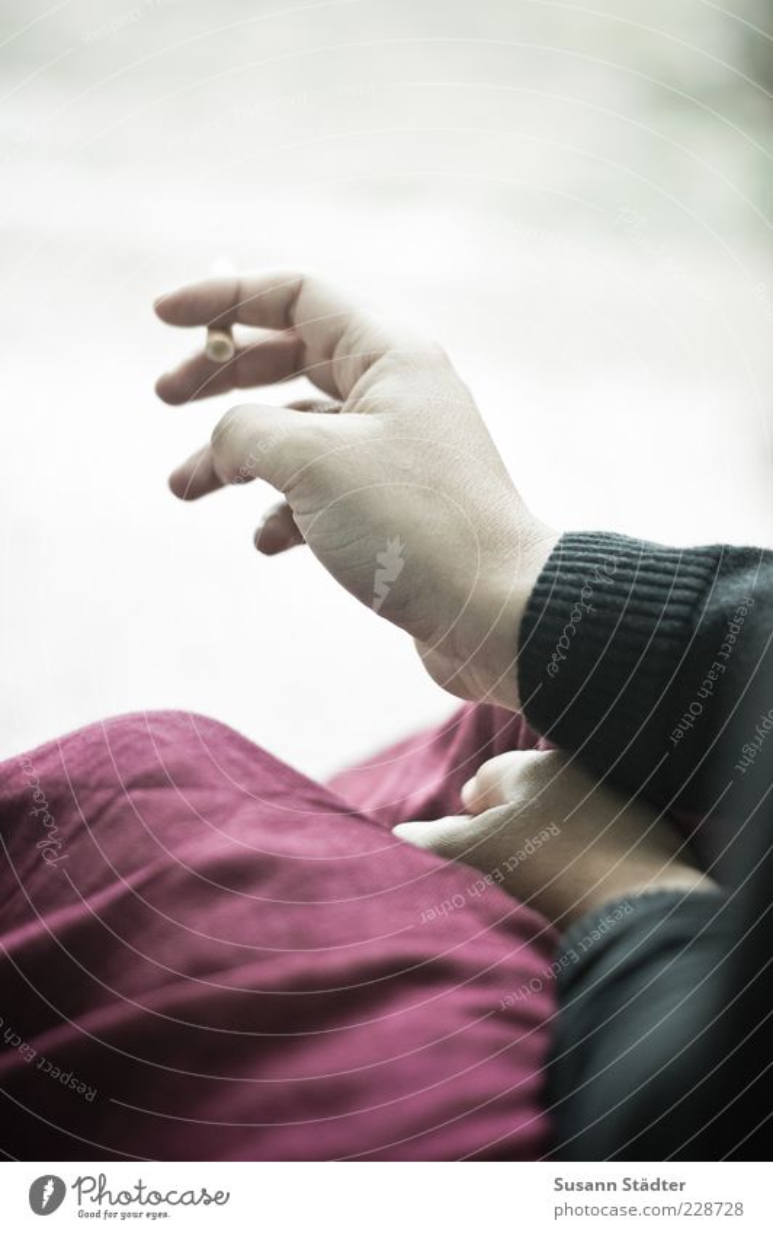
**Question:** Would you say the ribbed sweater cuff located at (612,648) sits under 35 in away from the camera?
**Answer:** yes

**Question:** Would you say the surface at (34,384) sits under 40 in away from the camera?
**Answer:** yes

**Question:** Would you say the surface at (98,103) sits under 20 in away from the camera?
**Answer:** no

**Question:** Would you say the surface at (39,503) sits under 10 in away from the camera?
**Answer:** no

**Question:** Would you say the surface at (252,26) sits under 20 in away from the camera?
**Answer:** no

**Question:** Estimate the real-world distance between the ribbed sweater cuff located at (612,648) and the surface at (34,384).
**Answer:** Just about 25.2 cm.

